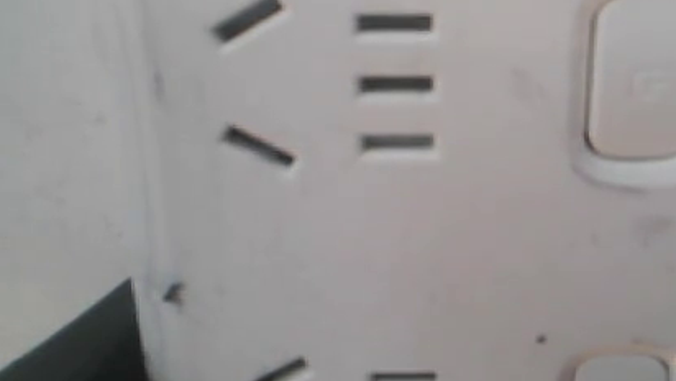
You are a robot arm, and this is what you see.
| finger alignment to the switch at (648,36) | Right 1.4 centimetres, up 5.4 centimetres |
